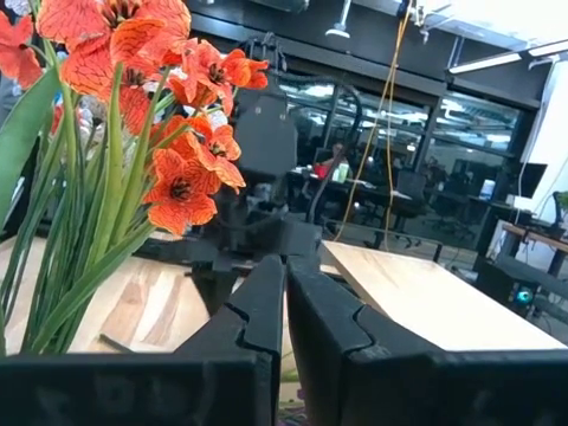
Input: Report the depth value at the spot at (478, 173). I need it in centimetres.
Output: About 442.2 cm.
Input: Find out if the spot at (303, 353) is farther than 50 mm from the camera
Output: yep
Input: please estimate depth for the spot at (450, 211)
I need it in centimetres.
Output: Roughly 442.2 cm.
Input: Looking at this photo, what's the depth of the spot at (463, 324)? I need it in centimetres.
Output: Depth: 40.2 cm.
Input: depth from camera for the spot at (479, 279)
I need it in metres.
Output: Estimated at 3.572 m.
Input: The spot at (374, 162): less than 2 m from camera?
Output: nope
